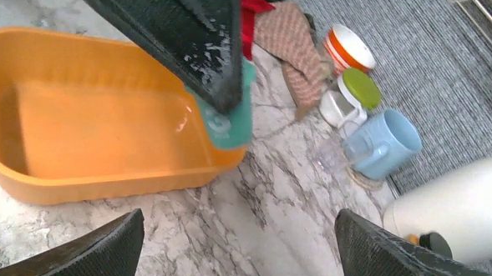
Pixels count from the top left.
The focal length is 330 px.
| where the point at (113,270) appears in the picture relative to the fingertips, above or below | below |
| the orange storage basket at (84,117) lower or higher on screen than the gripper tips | higher |
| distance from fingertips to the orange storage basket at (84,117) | 28 centimetres |
